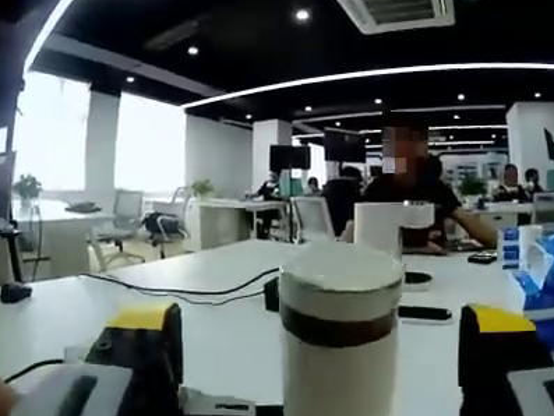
Q1. Camera distance of the spot at (99, 43)? No need to be exact.
A1. Around 10 feet.

Q2. Which is farther out, the spot at (207, 335) or the spot at (316, 221)?
A2. The spot at (316, 221).

Q3. Estimate the distance between the camera and the spot at (264, 9). No need to be exact.
A3. Around 9 feet.

Q4. Along the viewing direction, how far away is the spot at (337, 9)? No need to be exact.
A4. Around 9 feet.

Q5. What distance is the spot at (67, 152) from the camera at? No need to be exact.
A5. Around 13 feet.

Q6. Straight-line distance, the cup @ (339, 402) to the spot at (67, 152)? No need to be exact.
A6. Around 17 feet.

